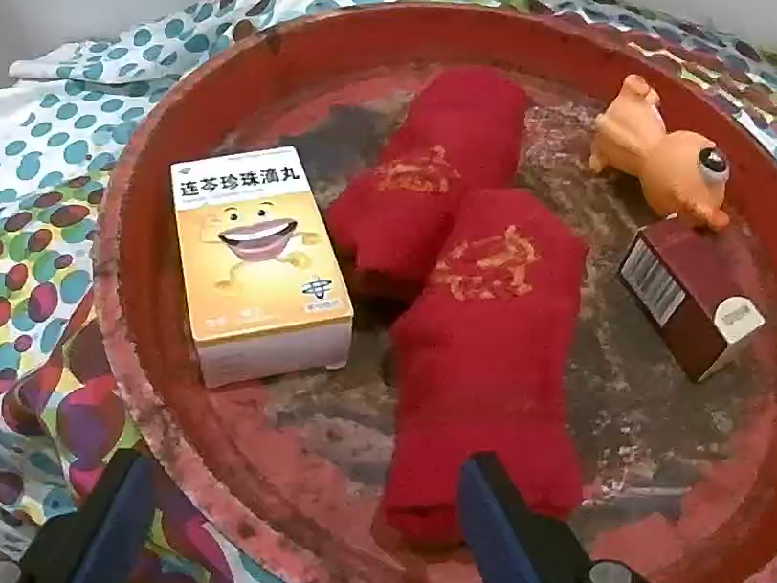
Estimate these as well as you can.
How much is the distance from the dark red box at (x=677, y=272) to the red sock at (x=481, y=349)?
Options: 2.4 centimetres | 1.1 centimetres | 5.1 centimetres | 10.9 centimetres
10.9 centimetres
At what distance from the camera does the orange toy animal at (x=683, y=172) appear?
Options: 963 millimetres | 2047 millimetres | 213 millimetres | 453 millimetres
213 millimetres
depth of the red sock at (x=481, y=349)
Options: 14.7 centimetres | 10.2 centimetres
14.7 centimetres
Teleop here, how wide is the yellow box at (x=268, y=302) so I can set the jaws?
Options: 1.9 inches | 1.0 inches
1.9 inches
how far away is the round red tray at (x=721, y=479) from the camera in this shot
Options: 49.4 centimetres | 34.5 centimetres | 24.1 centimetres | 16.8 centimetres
16.8 centimetres
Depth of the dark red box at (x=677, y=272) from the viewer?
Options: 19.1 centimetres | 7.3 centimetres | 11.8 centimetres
19.1 centimetres
